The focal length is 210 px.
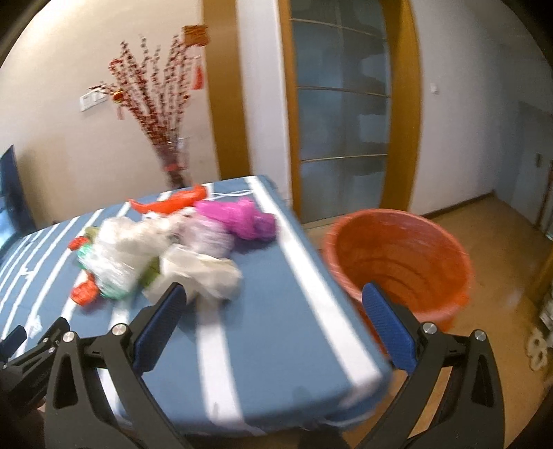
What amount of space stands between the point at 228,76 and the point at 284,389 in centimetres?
103.8

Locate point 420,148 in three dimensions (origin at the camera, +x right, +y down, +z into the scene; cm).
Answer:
(111.1, -59.4, 126.9)

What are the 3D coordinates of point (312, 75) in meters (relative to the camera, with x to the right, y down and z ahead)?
(0.240, -0.969, 1.107)

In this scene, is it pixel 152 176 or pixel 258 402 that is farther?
pixel 152 176

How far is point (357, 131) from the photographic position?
1.383 m

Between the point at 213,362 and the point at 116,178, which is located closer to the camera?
the point at 213,362

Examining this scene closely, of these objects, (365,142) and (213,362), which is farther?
(365,142)

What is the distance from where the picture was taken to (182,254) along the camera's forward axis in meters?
0.220

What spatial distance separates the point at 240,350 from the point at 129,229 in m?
0.216

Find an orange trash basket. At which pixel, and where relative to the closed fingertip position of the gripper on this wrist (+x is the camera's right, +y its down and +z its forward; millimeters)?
(397, 263), offset (291, 52, 311)

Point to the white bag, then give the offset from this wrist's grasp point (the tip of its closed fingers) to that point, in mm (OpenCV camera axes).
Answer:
(204, 273), offset (-75, 14, 80)

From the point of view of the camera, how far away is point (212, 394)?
0.141m

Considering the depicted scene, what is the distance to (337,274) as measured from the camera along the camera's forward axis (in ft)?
0.909

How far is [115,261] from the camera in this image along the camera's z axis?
0.223 metres

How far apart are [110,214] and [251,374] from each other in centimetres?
59.3

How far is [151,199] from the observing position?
536mm

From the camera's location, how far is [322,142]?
1368 millimetres

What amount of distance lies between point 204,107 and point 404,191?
150.1cm

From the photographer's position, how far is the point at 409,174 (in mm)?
1340
